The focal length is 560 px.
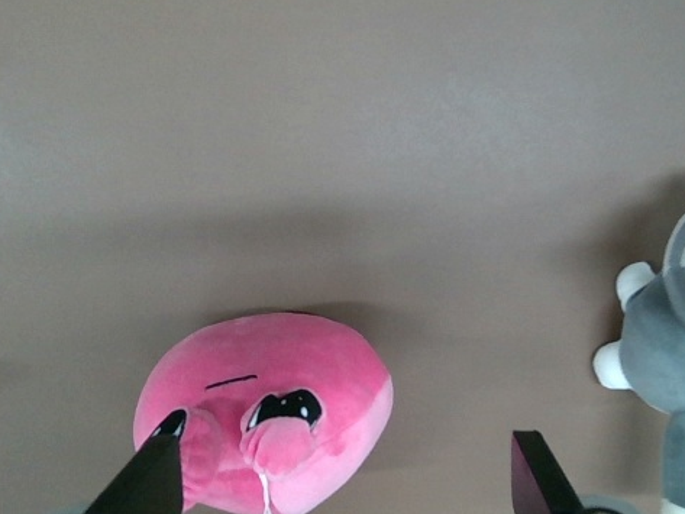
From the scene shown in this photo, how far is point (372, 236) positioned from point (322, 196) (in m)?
0.06

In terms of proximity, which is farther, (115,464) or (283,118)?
(115,464)

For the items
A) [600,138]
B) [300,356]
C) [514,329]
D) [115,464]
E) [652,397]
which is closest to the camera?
[300,356]

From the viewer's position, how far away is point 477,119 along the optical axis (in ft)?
1.49

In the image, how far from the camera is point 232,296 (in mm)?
493

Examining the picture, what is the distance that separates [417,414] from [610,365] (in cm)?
17.1

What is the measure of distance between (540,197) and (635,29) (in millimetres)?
156

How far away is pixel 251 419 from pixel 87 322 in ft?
0.82

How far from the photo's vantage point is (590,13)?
0.43m

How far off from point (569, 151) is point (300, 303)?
0.26 meters

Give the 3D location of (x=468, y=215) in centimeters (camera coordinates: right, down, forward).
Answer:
(10.7, -3.6, 46.7)

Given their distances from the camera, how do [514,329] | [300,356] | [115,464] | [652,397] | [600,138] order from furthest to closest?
[115,464]
[514,329]
[600,138]
[652,397]
[300,356]

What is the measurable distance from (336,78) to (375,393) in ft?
0.82

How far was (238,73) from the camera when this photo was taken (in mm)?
462

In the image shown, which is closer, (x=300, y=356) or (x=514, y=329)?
(x=300, y=356)

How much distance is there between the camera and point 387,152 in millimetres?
463

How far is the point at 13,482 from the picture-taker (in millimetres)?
536

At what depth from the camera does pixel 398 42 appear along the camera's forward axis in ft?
1.47

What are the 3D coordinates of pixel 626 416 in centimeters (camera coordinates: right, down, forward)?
(25.3, 14.2, 48.4)

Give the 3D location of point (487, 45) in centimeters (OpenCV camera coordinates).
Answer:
(11.8, -17.2, 44.3)

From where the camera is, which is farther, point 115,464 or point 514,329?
point 115,464

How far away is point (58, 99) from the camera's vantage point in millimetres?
476

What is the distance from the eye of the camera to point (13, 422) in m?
0.53
